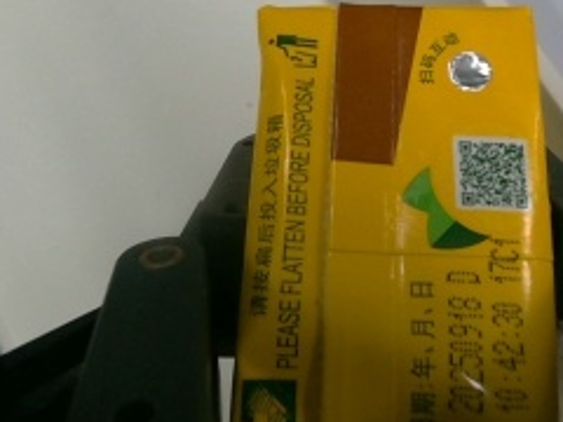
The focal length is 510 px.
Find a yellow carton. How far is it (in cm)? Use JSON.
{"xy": [423, 327], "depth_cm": 7.0}
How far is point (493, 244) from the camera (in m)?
0.072
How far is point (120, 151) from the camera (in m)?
0.197
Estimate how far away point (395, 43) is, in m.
0.080
